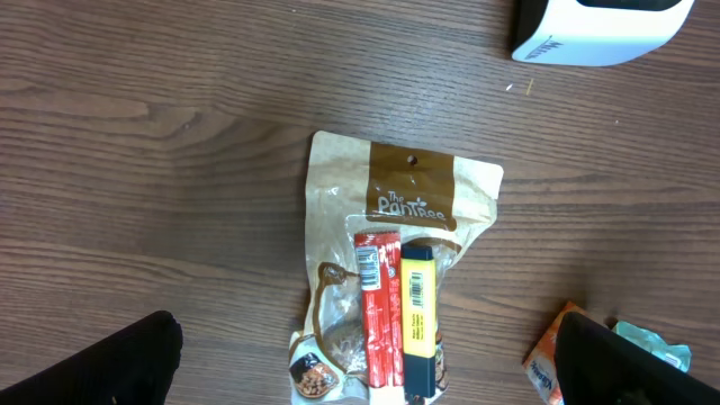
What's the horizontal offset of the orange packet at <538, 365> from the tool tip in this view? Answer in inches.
Right: 6.1 in
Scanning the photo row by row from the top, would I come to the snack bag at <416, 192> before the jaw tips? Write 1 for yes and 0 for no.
1
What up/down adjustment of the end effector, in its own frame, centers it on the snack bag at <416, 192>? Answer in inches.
Down: 1.6 in
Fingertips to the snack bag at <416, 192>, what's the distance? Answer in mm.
188 mm
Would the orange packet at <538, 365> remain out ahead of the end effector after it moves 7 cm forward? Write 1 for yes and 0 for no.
1
